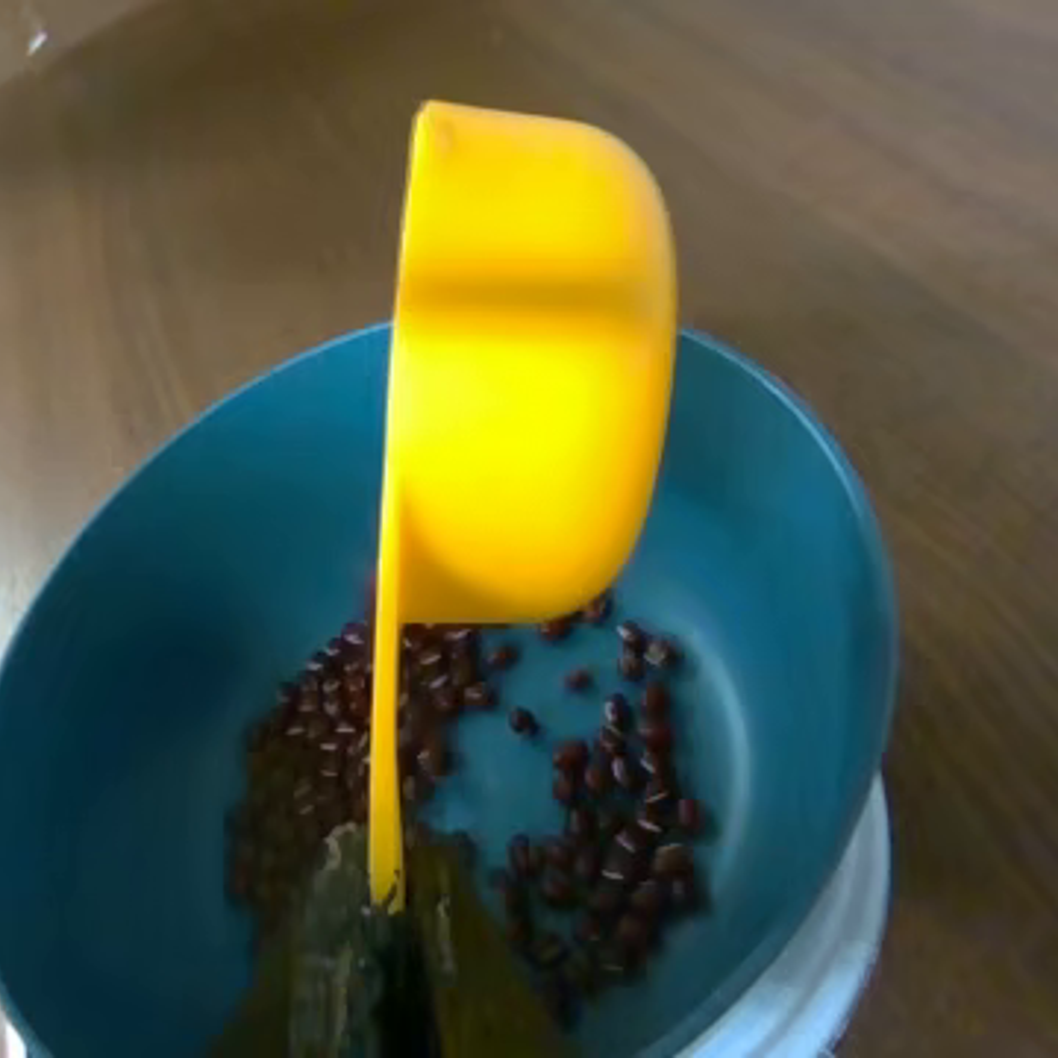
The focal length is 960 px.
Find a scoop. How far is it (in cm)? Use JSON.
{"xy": [533, 318], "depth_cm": 9.6}
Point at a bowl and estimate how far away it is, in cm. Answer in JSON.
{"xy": [207, 583], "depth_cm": 23.7}
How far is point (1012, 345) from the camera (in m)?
0.286
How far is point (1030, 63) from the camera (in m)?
0.364
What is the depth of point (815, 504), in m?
0.163
